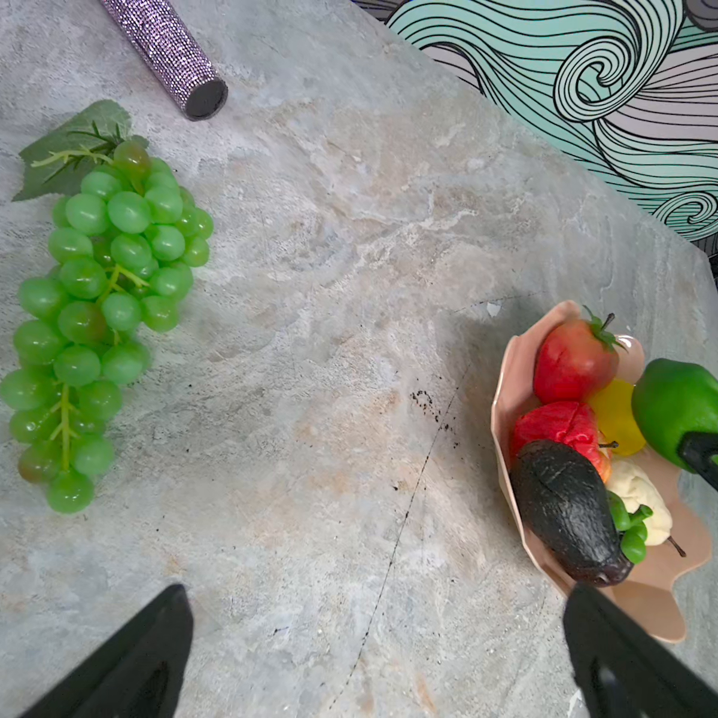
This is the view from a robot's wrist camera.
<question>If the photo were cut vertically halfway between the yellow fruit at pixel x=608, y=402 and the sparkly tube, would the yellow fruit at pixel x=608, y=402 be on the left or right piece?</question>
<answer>Right.</answer>
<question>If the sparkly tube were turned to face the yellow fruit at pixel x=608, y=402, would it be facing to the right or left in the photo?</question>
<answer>Right.</answer>
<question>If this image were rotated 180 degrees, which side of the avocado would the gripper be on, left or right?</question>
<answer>Right.</answer>
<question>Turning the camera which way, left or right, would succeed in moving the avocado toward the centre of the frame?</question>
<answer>Right.</answer>
